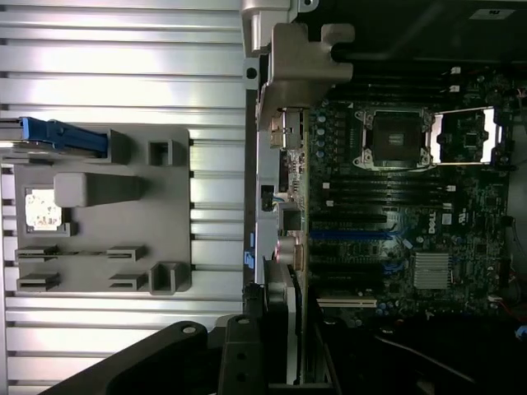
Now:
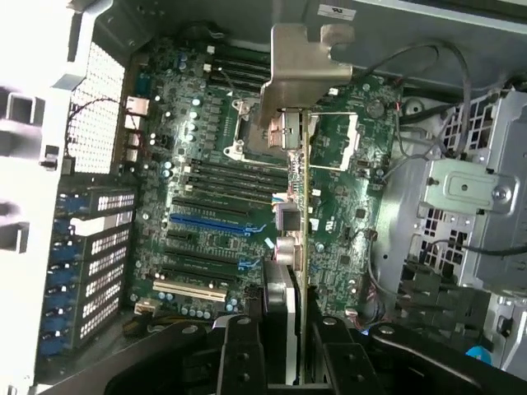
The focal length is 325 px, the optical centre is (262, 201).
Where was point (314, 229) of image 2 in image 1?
[448, 223]
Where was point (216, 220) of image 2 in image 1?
[353, 230]
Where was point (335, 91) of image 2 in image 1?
[457, 88]
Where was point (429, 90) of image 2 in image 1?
out of view
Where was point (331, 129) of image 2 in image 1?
[452, 125]
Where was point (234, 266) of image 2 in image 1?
[377, 271]
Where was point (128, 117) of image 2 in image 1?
hidden
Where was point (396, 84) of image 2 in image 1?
[509, 71]
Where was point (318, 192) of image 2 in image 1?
[453, 188]
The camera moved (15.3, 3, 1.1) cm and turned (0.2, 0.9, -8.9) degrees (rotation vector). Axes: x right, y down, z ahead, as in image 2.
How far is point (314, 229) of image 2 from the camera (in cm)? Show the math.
Match in image 1: (448, 223)
Lens distortion: small
Without the rotation = (448, 223) rotated by (-0.2, -0.9, 8.9) degrees = (436, 252)
Disparity in x = 436 − 314 = 122 px
Pixels from centre = 436 − 262 = 174 px
Depth = (focal length × move right − pixels from centre × move ahead) / disparity = (325 × 15.3 − 174 × 1.1) / 122 = (4972.5 − 191.4) / 122 = 4781.1 / 122 = 39.2 cm
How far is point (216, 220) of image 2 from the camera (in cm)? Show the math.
Match in image 1: (353, 230)
Lens distortion: small
Without the rotation = (353, 230) rotated by (-0.2, -0.9, 8.9) degrees = (342, 244)
Disparity in x = 342 − 216 = 126 px
Pixels from centre = 342 − 262 = 80 px
Depth = (focal length × move right − pixels from centre × move ahead) / disparity = (325 × 15.3 − 80 × 1.1) / 126 = (4972.5 − 88) / 126 = 4884.5 / 126 = 38.8 cm
